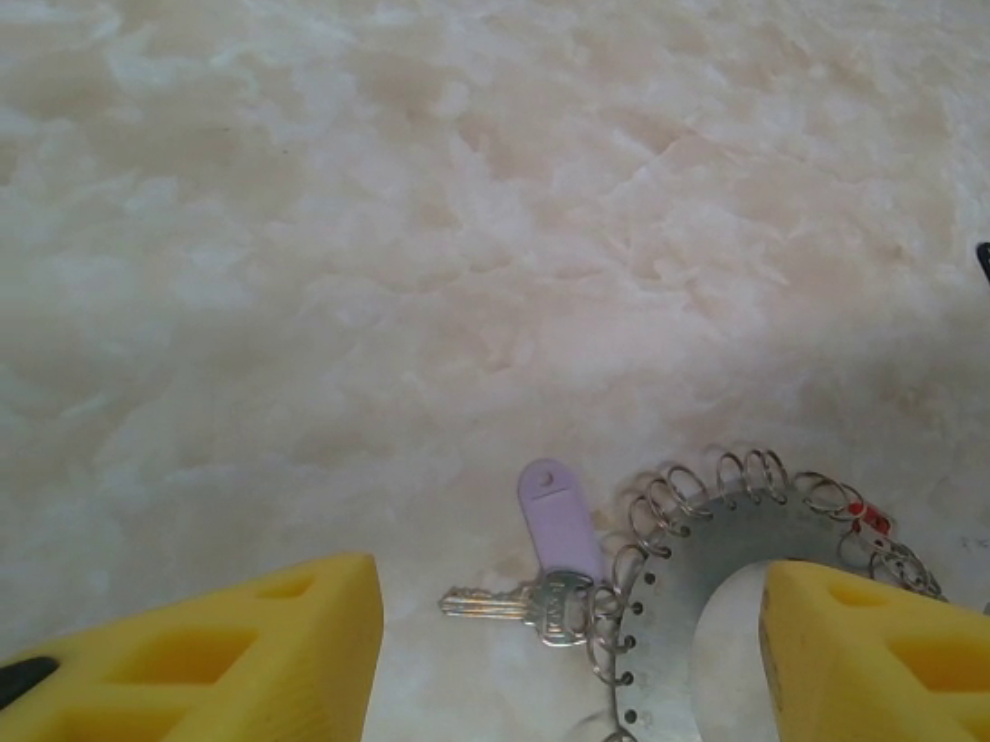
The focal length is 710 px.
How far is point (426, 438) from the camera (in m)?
0.26
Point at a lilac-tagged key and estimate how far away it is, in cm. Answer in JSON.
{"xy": [552, 514], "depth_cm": 26.0}
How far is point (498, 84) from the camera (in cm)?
34.8
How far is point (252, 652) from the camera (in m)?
0.07
